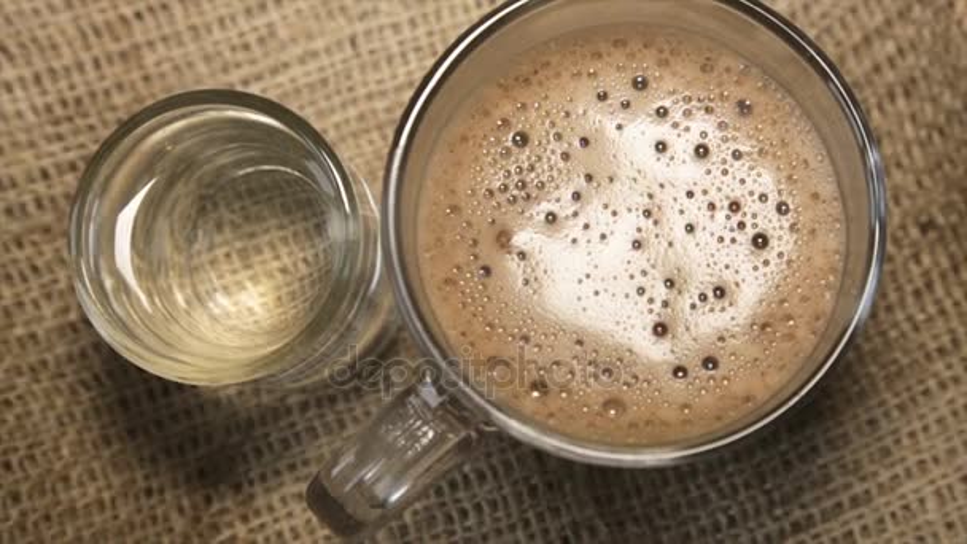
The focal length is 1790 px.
the coffee foam grip opening (cm) ... 6.7
measured depth of the coffee foam (cm) ... 28.1
width of the glass rim at x=115, y=147 in scene (cm) ... 4.9
the glass rim at x=115, y=147 distance from lens (cm) ... 30.2
the mug handle distance to camera (cm) ... 28.1
true width of the clear drinking glass at x=226, y=244 (cm) ... 5.1
